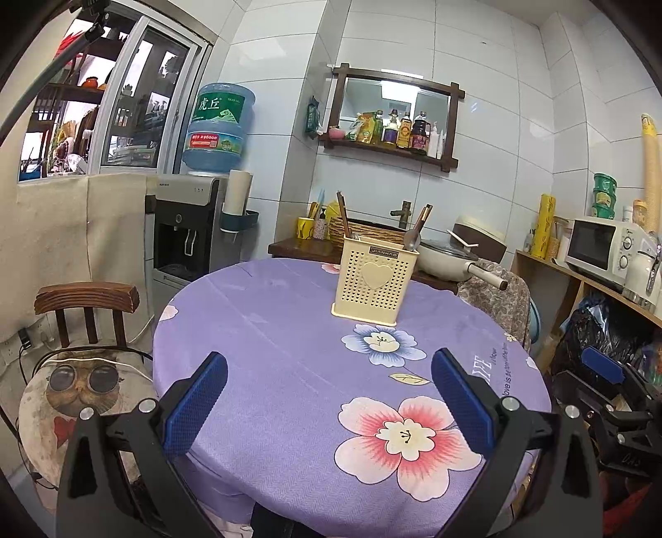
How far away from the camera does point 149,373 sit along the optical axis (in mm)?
360

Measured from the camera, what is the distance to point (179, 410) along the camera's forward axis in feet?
0.214

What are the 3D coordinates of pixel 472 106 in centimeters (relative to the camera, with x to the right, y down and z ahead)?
(83.9, -101.4, 105.9)

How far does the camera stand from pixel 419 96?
1127 mm

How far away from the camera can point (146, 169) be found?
0.805 m

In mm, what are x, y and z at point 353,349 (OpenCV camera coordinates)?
(37, 111, 393)

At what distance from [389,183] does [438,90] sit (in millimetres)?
682

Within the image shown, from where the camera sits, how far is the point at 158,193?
2.729 feet

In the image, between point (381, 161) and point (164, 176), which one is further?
point (381, 161)

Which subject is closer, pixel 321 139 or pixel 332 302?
pixel 332 302

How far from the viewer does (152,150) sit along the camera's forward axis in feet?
2.719

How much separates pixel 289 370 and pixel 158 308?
3.314ft

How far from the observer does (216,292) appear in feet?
1.590

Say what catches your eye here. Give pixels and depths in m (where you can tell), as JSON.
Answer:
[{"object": "microwave", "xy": [600, 248]}, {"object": "cat cushion", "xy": [79, 389]}, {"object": "cream perforated utensil holder", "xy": [370, 279], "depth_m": 0.470}, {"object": "metal spoon", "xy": [413, 238], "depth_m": 0.499}, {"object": "water dispenser", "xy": [186, 232]}, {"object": "round table", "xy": [265, 331], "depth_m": 0.392}]

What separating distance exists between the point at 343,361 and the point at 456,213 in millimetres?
1251

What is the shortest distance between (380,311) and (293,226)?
911 mm

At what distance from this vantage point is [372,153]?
1.287 meters

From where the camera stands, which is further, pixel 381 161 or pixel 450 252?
pixel 381 161
